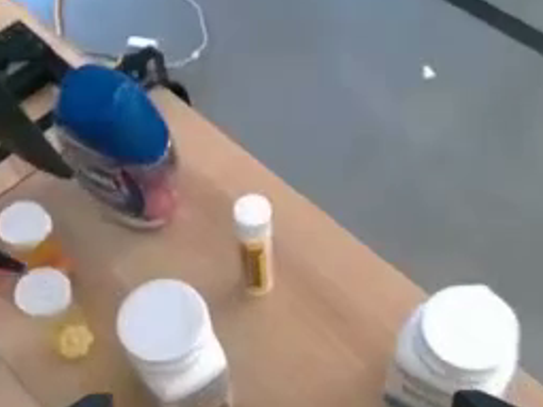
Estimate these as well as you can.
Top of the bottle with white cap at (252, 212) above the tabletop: 23 centimetres
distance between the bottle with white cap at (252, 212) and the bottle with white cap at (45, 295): 11 centimetres
